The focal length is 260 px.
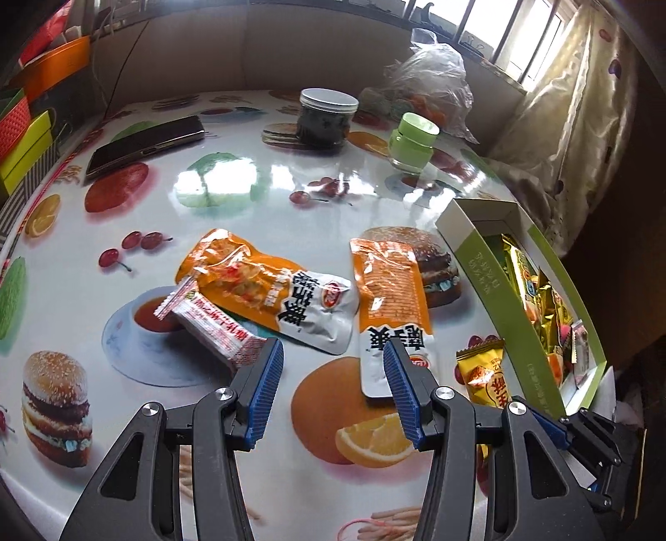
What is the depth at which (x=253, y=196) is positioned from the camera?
0.209 metres

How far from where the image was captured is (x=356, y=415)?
133mm

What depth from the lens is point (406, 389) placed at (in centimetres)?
8.1

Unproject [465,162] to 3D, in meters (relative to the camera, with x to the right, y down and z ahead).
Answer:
(0.236, -0.207, 0.371)

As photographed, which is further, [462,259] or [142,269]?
[462,259]

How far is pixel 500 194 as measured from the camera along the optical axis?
33.6 centimetres

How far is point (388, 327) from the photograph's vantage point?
6.34 inches

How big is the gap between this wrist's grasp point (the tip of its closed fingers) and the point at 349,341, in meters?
0.029

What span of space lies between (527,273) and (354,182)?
0.665ft

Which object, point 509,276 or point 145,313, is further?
point 509,276

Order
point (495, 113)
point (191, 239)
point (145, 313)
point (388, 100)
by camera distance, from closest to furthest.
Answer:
point (145, 313) < point (191, 239) < point (388, 100) < point (495, 113)

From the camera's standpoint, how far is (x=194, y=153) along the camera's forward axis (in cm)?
23.1

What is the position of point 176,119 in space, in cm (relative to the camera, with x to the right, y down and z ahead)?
(-23.3, -24.1, 27.8)

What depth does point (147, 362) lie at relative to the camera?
0.119 m

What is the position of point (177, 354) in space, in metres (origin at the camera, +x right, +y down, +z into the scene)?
(-0.091, 0.044, 0.127)

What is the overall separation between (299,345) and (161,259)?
119 millimetres

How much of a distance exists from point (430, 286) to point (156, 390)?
20.7cm

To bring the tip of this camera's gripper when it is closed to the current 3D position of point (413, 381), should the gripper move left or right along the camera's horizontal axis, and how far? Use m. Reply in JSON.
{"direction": "right", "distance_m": 0.030}

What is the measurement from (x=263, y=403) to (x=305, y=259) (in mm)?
119

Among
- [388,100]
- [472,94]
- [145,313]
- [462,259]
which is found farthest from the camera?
[472,94]

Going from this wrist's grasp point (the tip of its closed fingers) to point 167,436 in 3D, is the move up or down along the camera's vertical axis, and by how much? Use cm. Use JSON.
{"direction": "down", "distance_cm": 1.7}

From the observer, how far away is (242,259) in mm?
164

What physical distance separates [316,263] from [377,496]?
16.2cm

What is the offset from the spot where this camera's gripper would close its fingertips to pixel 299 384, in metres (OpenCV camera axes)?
(-0.017, 0.025, 0.006)

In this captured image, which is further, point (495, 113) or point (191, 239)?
point (495, 113)

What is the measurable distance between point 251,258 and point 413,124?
236 mm

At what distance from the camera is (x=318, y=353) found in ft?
0.489
